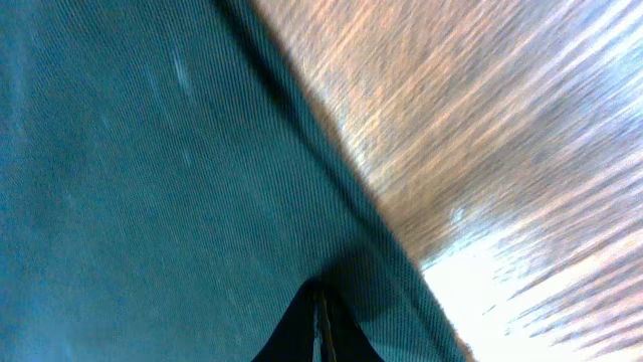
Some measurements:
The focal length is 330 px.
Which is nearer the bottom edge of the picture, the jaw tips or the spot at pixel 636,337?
the spot at pixel 636,337

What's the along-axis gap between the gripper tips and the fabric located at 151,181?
1.6 cm

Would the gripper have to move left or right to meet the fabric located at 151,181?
left

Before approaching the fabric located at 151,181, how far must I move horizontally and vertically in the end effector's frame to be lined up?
5.0 cm left; 3.0 cm up

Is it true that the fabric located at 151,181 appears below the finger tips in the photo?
no

